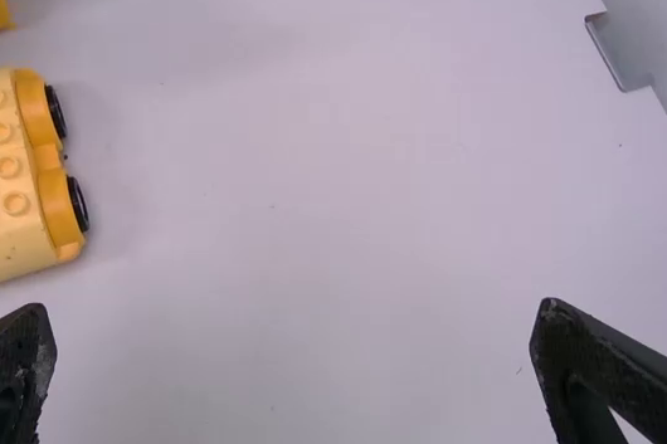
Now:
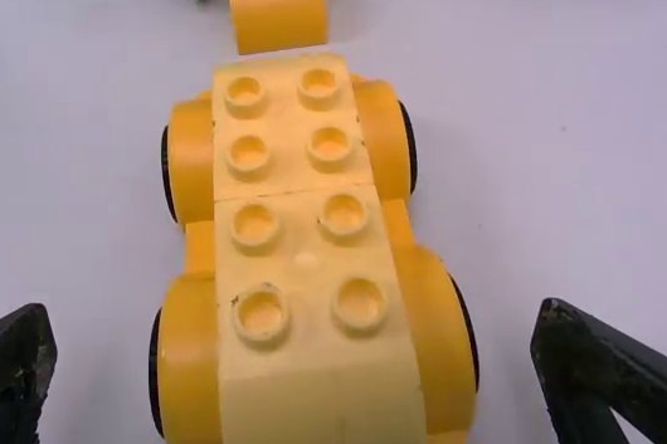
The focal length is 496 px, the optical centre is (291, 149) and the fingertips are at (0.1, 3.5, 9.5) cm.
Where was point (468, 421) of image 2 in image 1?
[78, 238]
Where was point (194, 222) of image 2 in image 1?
out of view
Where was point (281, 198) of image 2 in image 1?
out of view
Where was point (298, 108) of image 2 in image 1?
out of view
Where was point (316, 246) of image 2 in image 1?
out of view
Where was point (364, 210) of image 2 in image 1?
[16, 163]
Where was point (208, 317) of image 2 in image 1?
out of view
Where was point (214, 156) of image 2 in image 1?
out of view
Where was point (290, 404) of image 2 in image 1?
out of view
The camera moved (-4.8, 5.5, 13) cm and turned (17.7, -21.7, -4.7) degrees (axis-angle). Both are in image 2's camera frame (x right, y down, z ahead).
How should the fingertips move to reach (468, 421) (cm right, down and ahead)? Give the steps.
In image 1: (78, 238)
Lens distortion: small
With the camera's turn undone = (78, 238) rotated by (-17.7, 21.7, 4.7) degrees = (255, 385)
Parallax in x = 255 - 468 = -213 px
Pixels from centre = 255 - 291 = -36 px
Depth = (focal length · move right - pixels from centre · move ahead) / parallax = (496 · (-4.8) - (-36) · 13) / (-213) = (-2380.8 - (-468)) / (-213) = -1912.8 / (-213) = 9.0 cm
Right of the camera = (x - centre x) · depth / focal length = (468 - 291) · 9.0 / 496 = 3.2 cm
Down from the camera = (y - centre y) · depth / focal length = (421 - 149) · 9.0 / 496 = 4.9 cm
Offset = (right, down, depth) - fingertips = (3.2, 4.9, 9.0) - (0.1, 3.5, 9.5) = (3.1, 1.4, -0.5) cm
Is that point where the fingertips would close? maybe
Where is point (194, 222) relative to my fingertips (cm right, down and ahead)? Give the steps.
In image 1: out of view, so can't triangulate
Estimated depth ≈ 11.5 cm
Right of the camera = (x - centre x) · depth / focal length = (194 - 291) · 11.5 / 496 = -2.2 cm
Down from the camera = (y - centre y) · depth / focal length = (222 - 149) · 11.5 / 496 = 1.7 cm
Offset = (right, down, depth) - fingertips = (-2.2, 1.7, 11.5) - (0.1, 3.5, 9.5) = (-2.3, -1.8, 2.0) cm
Is that point where the fingertips would close? no
